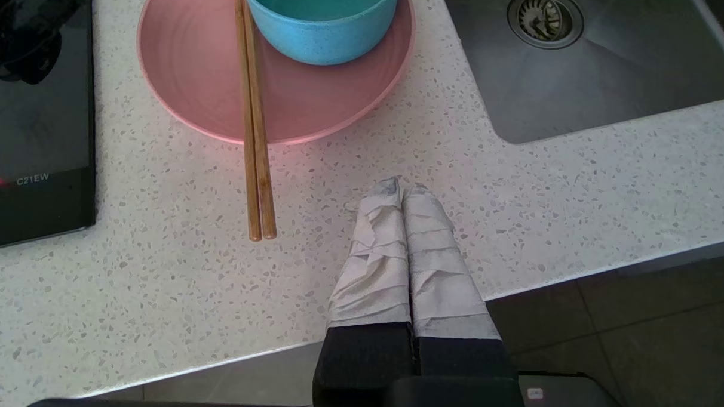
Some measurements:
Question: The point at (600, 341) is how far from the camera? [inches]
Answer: 30.8in

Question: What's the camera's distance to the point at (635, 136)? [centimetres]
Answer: 29.2cm

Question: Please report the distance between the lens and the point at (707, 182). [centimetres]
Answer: 27.7cm

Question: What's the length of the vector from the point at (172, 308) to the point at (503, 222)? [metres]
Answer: 0.226m

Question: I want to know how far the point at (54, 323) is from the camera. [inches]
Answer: 9.5in

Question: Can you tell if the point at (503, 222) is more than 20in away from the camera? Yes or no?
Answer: no

